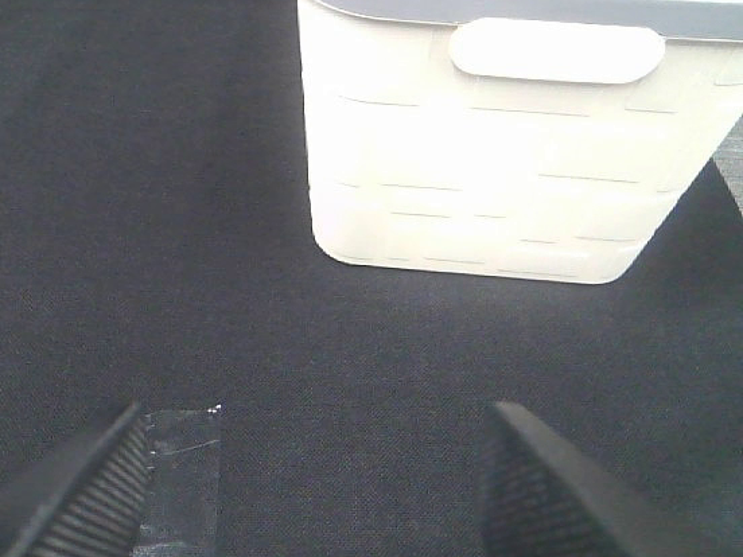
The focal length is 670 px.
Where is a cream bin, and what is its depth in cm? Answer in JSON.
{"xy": [487, 139], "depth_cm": 33.3}
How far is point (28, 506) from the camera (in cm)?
8.0
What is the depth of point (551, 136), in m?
0.329
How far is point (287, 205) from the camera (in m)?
0.487
